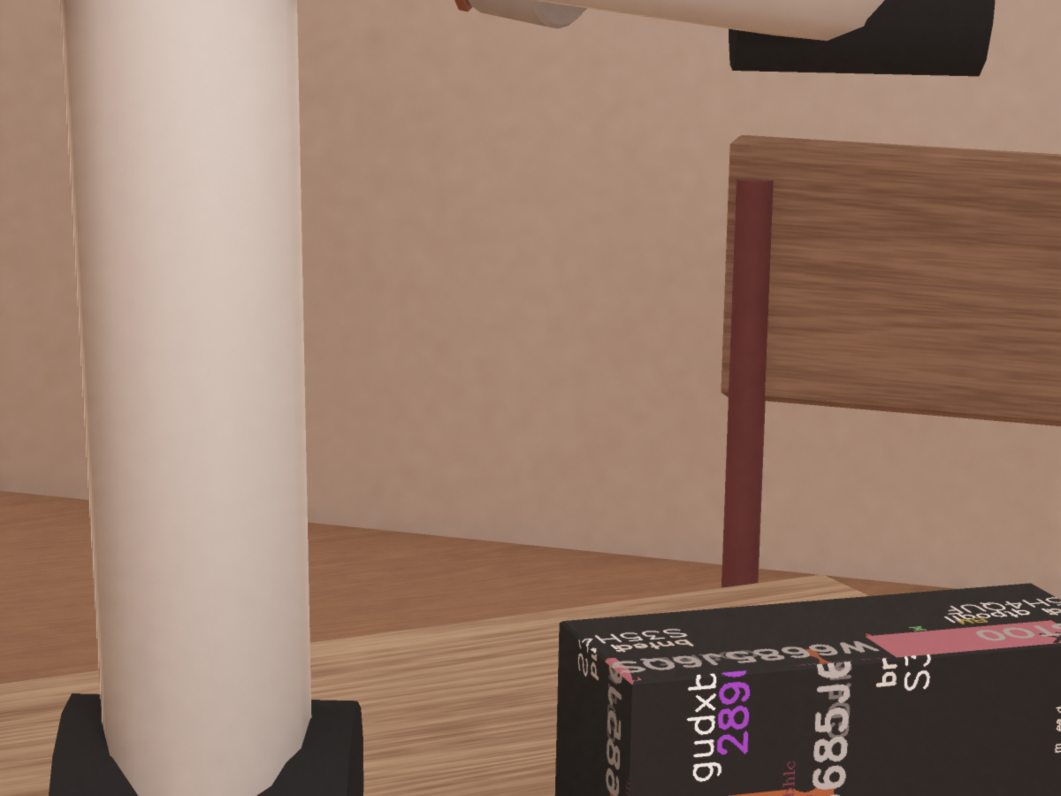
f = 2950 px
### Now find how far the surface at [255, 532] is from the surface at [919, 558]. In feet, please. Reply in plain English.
Close to 10.9 ft.

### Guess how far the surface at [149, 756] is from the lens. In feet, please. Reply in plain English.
2.9 ft, roughly.

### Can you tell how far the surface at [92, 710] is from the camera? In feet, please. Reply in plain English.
It's roughly 3.0 ft from the lens.

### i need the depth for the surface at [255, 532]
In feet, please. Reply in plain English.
Around 2.8 ft.

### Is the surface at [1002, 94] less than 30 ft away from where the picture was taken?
Yes.

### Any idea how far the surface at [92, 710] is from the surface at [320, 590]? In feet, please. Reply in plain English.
It's about 10.2 ft.

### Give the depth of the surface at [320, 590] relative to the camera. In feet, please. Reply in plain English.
Maybe 13.1 ft.

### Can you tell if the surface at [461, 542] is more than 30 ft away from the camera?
No.

